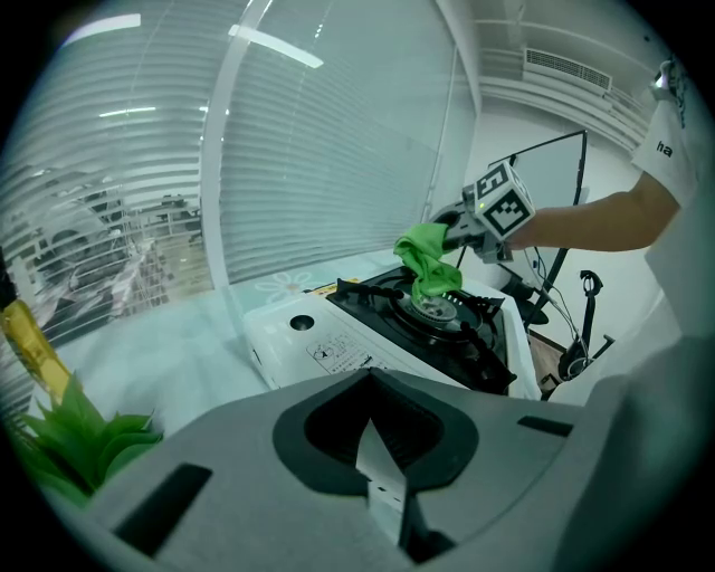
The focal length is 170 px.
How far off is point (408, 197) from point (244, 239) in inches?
30.60

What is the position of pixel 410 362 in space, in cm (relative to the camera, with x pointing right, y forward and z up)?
(4.0, 13.1, -6.5)

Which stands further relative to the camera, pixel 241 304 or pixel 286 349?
pixel 241 304

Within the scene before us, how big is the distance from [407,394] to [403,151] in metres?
0.85

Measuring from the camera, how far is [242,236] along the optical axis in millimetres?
328

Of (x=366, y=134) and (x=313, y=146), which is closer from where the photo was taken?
(x=313, y=146)

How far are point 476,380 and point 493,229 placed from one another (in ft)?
0.62

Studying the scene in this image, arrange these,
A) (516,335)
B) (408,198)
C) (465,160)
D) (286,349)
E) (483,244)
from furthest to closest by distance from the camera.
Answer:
(465,160), (408,198), (516,335), (483,244), (286,349)

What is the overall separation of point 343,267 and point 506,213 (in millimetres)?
421

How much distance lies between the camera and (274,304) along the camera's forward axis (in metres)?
0.17

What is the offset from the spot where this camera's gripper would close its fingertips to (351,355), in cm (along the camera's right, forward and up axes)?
(-1.7, 1.8, -0.3)

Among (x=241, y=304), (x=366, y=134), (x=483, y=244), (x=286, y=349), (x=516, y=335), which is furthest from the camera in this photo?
(x=366, y=134)

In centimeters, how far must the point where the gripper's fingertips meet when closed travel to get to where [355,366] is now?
1.7

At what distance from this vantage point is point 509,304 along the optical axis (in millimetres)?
492

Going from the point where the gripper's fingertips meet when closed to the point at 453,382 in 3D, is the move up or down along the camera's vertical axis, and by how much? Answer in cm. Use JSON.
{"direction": "down", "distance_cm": 2.6}

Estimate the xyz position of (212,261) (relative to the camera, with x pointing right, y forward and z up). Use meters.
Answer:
(-0.299, 0.270, 0.047)

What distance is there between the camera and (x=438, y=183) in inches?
39.66

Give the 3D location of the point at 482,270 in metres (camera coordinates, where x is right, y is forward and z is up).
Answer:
(1.343, 1.663, 0.162)

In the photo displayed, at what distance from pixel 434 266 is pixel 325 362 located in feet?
0.70

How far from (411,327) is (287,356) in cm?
12.5

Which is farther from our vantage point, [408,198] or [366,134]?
[408,198]

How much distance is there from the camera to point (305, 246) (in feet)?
1.57

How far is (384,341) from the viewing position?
0.493ft

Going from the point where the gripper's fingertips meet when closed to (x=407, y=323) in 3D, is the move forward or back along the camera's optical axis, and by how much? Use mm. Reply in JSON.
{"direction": "forward", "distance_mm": 70}

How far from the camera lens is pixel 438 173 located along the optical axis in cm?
95.2

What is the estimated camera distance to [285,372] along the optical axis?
110mm

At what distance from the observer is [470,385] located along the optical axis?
114mm
